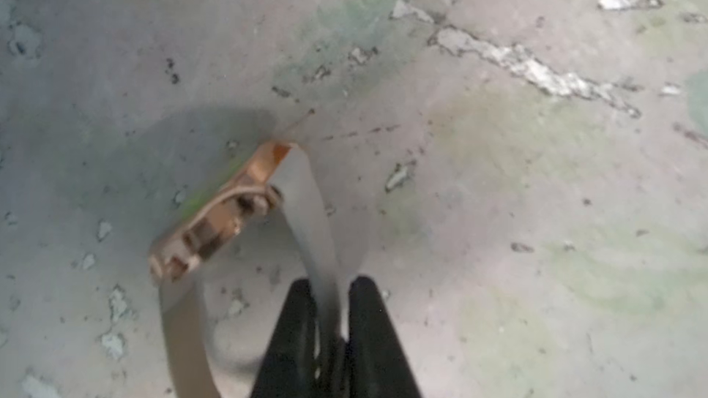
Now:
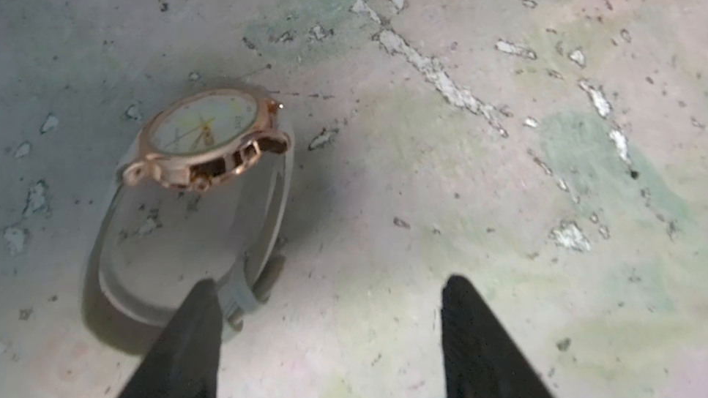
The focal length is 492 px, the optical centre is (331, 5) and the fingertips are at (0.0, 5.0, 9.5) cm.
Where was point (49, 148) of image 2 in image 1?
[112, 254]
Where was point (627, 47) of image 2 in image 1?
out of view
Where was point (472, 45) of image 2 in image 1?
[565, 14]
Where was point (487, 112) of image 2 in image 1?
[606, 92]
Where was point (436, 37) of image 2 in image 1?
[511, 19]
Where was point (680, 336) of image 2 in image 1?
out of view
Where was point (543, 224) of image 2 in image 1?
out of view
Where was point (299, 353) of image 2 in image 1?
out of view
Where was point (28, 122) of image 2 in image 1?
[83, 233]
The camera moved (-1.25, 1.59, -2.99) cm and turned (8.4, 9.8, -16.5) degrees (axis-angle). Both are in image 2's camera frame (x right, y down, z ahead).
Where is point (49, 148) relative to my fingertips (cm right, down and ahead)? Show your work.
In image 1: (112, 254)
Lens distortion: small
Without the rotation = (112, 254) rotated by (-8.4, -9.8, 16.5) degrees = (-113, 284)
Disparity in x = -113 - 49 = -162 px
Pixels from centre = -113 - 331 = -444 px
Depth = (focal length × move right - pixels from centre × move ahead) / disparity = (492 × (-1.25) - (-444) × (-2.99)) / (-162) = (-615 - 1327.56) / (-162) = -1942.56 / (-162) = 12.0 cm
Right of the camera ≈ -6.9 cm
Down from the camera ≈ 3.2 cm
From the fingertips = (right, down, depth) - fingertips = (-6.9, 3.2, 12.0) - (0.0, 5.0, 9.5) = (-6.9, -1.8, 2.5) cm
Between the fingers? no
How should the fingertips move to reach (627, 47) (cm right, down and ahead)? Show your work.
In image 1: out of view, so can't triangulate
Estimated depth ≈ 12.8 cm
Right of the camera = (x - centre x) × depth / focal length = (627 - 331) × 12.8 / 492 = 7.7 cm
Down from the camera = (y - centre y) × depth / focal length = (47 - 5) × 12.8 / 492 = 1.1 cm
From the fingertips = (right, down, depth) - fingertips = (7.7, 1.1, 12.8) - (0.0, 5.0, 9.5) = (7.7, -3.9, 3.3) cm
Between the fingers? no
